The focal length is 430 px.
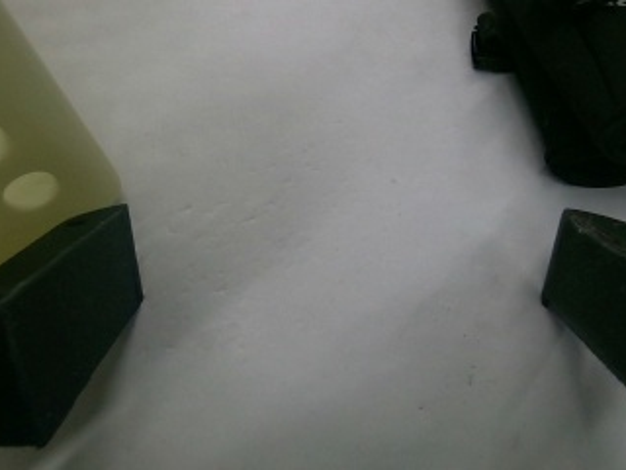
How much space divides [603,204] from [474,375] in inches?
2.29

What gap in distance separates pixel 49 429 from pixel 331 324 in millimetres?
54

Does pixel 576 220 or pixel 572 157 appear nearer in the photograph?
pixel 576 220

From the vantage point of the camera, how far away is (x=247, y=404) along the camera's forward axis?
0.286 feet

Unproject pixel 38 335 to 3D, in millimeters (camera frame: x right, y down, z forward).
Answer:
(-39, 14, 60)

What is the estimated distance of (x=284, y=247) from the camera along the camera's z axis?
0.101 metres

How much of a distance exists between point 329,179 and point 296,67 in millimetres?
38

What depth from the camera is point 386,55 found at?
4.97 inches

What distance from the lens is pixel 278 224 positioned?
0.104m

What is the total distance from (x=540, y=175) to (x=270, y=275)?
75mm

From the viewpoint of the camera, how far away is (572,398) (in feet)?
0.292

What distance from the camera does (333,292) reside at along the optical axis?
0.097 m

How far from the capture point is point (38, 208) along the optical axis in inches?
3.23

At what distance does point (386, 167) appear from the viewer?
0.111m

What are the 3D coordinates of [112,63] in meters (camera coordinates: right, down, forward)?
(-0.058, -0.050, 0.123)

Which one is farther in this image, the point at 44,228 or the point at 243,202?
the point at 243,202

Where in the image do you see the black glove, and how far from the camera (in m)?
(615, 89), 0.091 m
